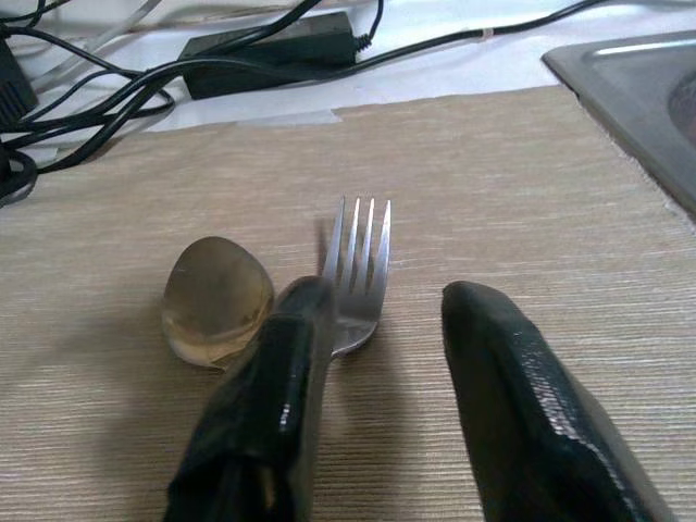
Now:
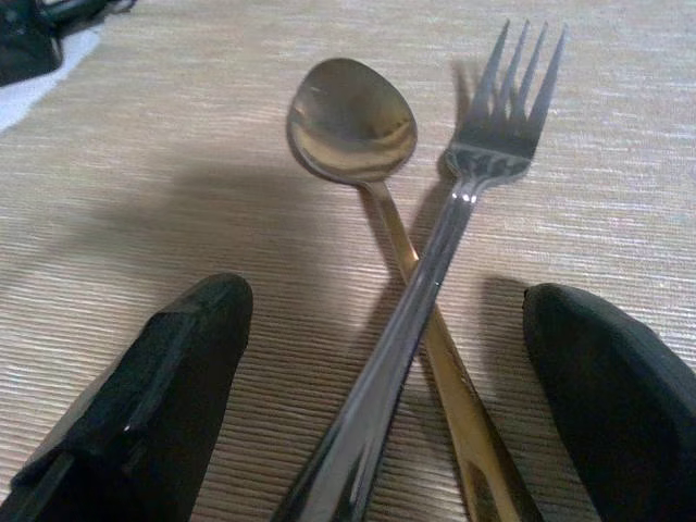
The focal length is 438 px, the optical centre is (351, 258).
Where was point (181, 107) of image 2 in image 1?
[66, 297]
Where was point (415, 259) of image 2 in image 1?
hidden
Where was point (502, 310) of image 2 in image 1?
[351, 485]
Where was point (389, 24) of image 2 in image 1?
[262, 189]
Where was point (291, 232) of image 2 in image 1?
[161, 427]
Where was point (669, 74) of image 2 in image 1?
[492, 214]
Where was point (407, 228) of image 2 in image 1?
hidden
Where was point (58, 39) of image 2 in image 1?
out of view
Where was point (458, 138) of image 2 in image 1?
hidden
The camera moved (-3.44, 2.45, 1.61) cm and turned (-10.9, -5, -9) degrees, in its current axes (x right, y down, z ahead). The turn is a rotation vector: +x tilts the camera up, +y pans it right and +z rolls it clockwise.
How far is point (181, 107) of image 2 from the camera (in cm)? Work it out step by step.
Match in image 1: (66, 297)
Lens distortion: small
With the camera's turn undone = (66, 297) rotated by (10.9, 5, 9) degrees = (119, 173)
Disparity in y = 173 - 107 = 66 px
Pixels from centre = 173 - 258 = -85 px
Depth = (focal length · move down - pixels from centre · move ahead) / disparity = (438 · 2.45 - (-85) · 1.61) / 66 = (1073.1 - (-136.85)) / 66 = 1209.95 / 66 = 18.3 cm
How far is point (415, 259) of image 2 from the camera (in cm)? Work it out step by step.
Match in image 1: hidden, so can't triangulate
Estimated depth ≈ 11.6 cm
